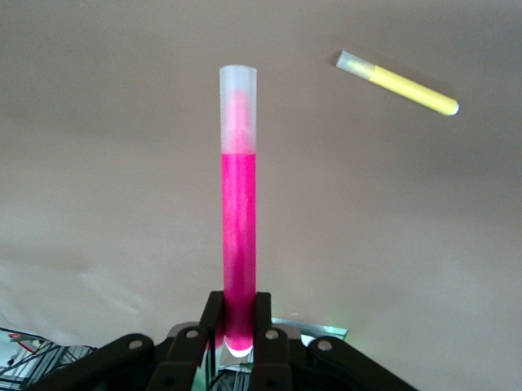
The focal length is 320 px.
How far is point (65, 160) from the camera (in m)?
0.43
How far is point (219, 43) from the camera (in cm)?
31.3
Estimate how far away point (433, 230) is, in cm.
42.7
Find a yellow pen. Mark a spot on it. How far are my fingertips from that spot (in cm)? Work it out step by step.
Where the fingertips would meet: pixel (242, 311), depth ≈ 16.4 cm
Yellow pen: pixel (400, 85), depth ≈ 31.0 cm
Ahead = object depth − fingertip depth = 31.0 − 16.4 = 14.6 cm
Right of the fingertips ≈ 14.6 cm
Down from the fingertips ≈ -17.0 cm
Distance = √(ahead² + right² + down²) = √(14.6² + 14.6² + (-17.0)²) = 26.7 cm
